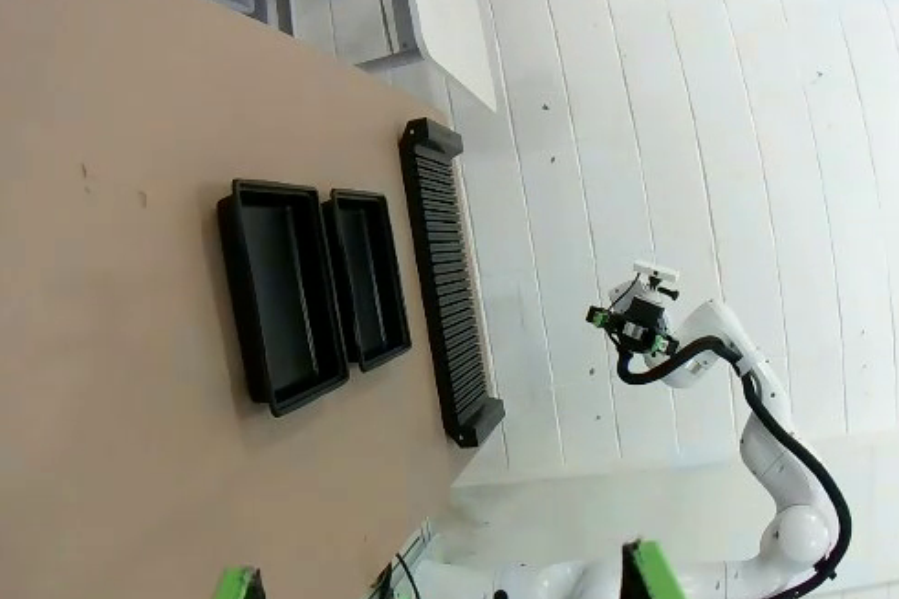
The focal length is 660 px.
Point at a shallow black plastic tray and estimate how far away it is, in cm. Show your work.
Pixel: (271, 222)
Opposite edges: (263, 182), (302, 403)
Apparent size = √((302 − 263)² + (403 − 182)²) = 224 px
Physical size ≈ 18.9 cm
Depth = focal length × physical size / apparent size = 660 × 18.9 / 224 = 55.7 cm
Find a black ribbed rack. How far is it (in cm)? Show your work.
Pixel: (471, 411)
Opposite edges: (426, 120), (477, 445)
Apparent size = √((477 − 426)² + (445 − 120)²) = 329 px
Physical size ≈ 47.6 cm
Depth = focal length × physical size / apparent size = 660 × 47.6 / 329 = 95.5 cm
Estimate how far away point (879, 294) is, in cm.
182.4
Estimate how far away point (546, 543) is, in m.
2.169
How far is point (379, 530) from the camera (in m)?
0.721
